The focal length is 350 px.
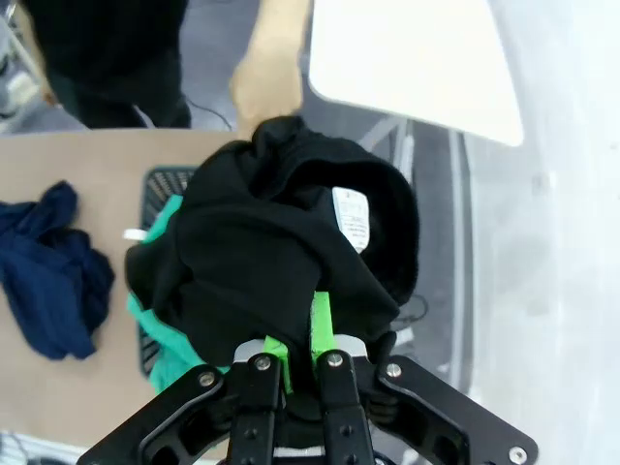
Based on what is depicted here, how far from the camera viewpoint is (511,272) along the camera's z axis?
1378mm

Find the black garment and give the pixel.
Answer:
(282, 243)

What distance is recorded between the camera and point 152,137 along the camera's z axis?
0.58 meters

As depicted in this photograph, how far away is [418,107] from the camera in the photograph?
2.400 ft

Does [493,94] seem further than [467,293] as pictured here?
No

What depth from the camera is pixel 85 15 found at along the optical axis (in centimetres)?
41.0

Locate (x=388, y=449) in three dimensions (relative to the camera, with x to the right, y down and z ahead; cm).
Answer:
(38.1, 101.2, 146.9)

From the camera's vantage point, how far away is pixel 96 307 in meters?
0.49

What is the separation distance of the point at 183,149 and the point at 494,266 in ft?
4.74

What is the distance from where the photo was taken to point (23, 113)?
1.26 metres

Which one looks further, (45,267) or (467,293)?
(467,293)

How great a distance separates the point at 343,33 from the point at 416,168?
1.12 metres

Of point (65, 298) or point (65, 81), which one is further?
point (65, 81)

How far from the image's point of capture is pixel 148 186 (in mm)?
456

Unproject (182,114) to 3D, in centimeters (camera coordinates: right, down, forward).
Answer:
(-38.2, -37.7, 96.4)

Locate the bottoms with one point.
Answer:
[160, 339]

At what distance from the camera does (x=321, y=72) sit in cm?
68.5

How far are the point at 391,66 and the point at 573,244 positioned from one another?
37.15 inches

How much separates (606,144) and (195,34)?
1.92m
